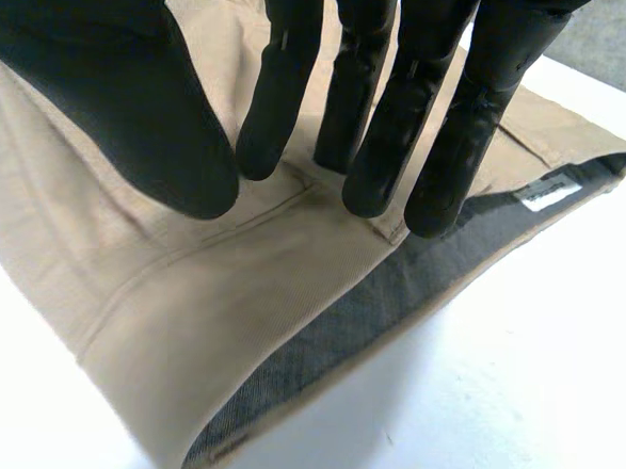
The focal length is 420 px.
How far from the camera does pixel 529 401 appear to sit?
158 millimetres

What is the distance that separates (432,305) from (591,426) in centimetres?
7.0

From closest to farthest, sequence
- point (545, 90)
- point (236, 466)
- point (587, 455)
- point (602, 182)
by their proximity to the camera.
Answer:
point (236, 466) → point (587, 455) → point (602, 182) → point (545, 90)

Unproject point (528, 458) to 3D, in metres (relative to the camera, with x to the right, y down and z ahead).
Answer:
(0.071, 0.074, 0.141)

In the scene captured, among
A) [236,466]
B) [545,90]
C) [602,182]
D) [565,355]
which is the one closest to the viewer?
[236,466]

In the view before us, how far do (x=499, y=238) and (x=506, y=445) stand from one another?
11.2 centimetres

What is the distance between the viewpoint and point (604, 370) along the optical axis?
17.9cm

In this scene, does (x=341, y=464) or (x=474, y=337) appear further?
(x=474, y=337)

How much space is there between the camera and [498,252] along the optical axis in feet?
0.709

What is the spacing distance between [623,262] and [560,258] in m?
0.045

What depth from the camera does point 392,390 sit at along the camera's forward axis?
0.147m

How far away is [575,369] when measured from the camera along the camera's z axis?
0.175 m

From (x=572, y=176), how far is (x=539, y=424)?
8.07 inches

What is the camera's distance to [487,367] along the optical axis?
0.540 feet

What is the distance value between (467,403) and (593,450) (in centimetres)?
4.7

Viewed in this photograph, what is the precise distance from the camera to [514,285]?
20.4 centimetres

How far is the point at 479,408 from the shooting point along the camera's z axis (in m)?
0.150

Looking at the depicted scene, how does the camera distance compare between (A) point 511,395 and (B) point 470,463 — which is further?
(A) point 511,395

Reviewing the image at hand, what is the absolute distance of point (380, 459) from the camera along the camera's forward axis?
12.8 centimetres

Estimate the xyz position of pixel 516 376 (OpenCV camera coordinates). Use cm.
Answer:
(7.9, 5.5, 16.5)

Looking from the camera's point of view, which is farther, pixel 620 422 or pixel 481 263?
pixel 481 263

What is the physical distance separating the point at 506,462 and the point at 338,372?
6.0 cm

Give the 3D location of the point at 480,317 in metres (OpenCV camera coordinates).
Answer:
(0.072, 0.035, 0.183)
